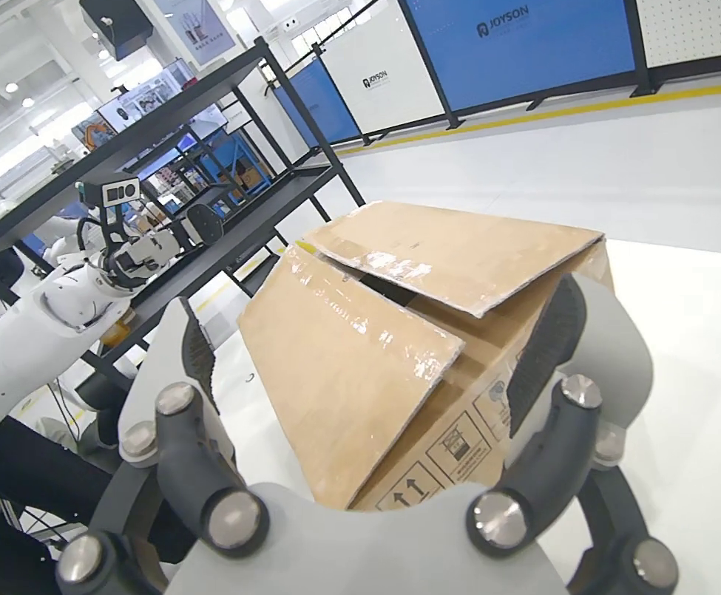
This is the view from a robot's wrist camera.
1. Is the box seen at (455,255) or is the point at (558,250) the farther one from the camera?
the box seen at (455,255)
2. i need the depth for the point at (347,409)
approx. 225 millimeters
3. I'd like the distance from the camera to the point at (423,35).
approx. 2533 millimeters
